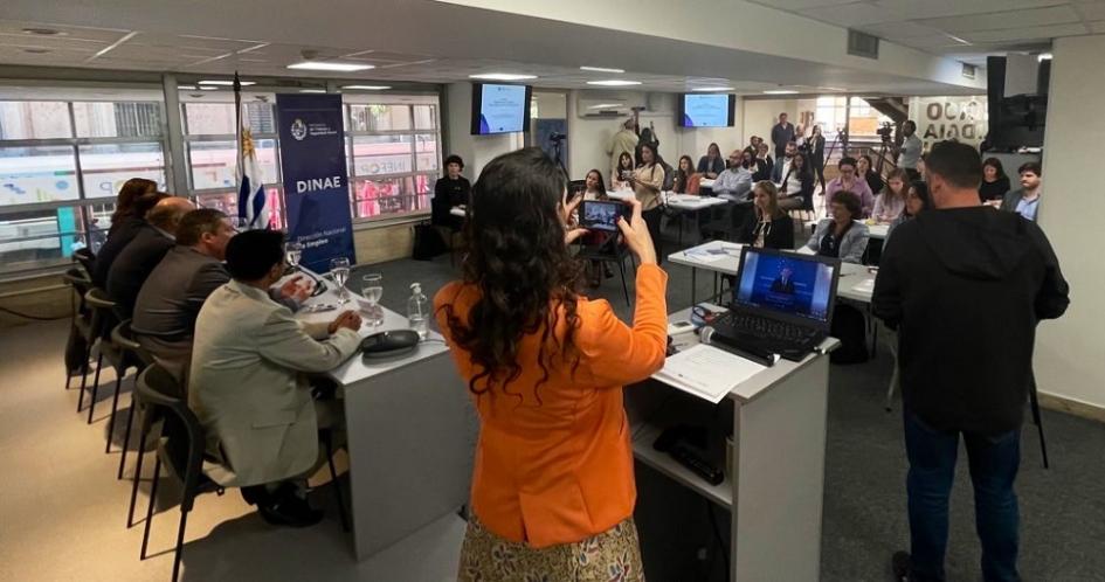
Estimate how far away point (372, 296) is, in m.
2.984
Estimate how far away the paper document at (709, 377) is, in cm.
181.4
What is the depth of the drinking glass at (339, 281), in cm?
320.1
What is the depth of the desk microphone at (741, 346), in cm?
198.0
